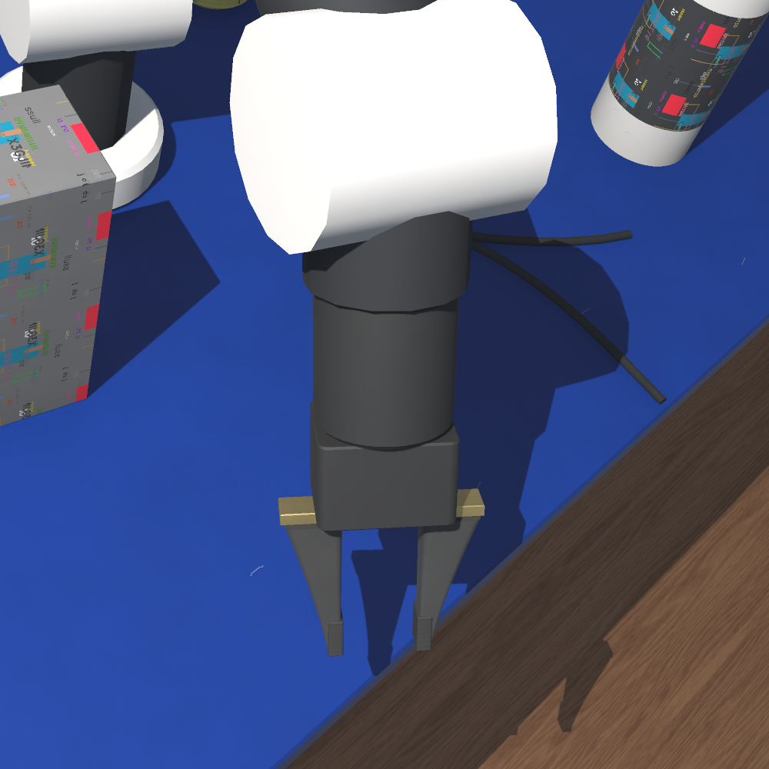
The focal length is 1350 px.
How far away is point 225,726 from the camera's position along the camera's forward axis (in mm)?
742

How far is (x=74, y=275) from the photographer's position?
73.7 cm

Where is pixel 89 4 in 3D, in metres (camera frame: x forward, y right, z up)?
(0.804, -0.175, 0.226)

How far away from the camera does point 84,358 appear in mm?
807

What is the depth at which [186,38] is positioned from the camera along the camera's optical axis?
41.83 inches

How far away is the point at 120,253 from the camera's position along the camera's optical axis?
919 mm

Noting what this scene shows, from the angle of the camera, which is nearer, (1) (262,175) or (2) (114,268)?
(1) (262,175)

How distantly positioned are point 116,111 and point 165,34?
0.08m

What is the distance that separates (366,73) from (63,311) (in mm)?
316

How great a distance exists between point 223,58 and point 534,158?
57.3 centimetres

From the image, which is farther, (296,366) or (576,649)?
(576,649)

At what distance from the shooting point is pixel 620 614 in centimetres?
192.8

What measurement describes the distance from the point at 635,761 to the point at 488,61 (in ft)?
4.75

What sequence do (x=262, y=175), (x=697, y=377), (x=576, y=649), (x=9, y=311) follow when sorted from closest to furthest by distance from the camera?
1. (x=262, y=175)
2. (x=9, y=311)
3. (x=697, y=377)
4. (x=576, y=649)

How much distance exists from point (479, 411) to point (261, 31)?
0.43 m

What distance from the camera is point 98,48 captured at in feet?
2.74

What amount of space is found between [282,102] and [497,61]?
0.09 meters

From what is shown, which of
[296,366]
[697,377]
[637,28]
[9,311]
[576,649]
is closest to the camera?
[9,311]

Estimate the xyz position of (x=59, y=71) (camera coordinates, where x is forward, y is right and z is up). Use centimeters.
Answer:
(85.9, -20.6, 19.9)

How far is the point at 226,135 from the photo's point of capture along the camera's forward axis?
1.01 meters

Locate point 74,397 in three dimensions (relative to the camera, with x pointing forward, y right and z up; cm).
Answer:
(83.5, -19.1, -0.8)

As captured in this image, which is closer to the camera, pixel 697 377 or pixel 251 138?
pixel 251 138

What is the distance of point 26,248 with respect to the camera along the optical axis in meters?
0.70
